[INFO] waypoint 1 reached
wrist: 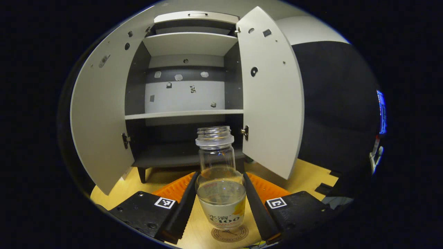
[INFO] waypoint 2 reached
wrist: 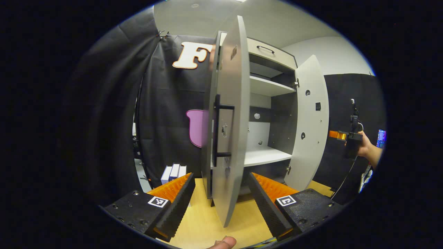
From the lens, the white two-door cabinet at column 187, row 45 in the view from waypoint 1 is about 43 centimeters away.
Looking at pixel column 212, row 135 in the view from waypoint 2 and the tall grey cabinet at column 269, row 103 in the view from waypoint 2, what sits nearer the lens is pixel column 212, row 135 in the view from waypoint 2.
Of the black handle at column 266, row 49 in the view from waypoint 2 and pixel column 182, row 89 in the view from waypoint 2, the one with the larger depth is pixel column 182, row 89 in the view from waypoint 2.
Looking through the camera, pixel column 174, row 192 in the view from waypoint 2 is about 9 centimeters away.
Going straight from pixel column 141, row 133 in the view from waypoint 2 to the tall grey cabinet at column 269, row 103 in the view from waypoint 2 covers 92 centimeters.
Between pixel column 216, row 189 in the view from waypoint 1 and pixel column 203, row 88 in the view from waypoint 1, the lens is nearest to pixel column 216, row 189 in the view from waypoint 1.
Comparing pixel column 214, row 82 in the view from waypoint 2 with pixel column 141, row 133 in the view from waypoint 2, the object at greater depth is pixel column 141, row 133 in the view from waypoint 2.
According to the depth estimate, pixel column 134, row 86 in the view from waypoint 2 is 48 centimeters from the camera.
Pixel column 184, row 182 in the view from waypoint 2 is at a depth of 12 centimeters.
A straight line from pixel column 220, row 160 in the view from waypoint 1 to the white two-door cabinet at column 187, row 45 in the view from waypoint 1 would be 67 centimeters long.
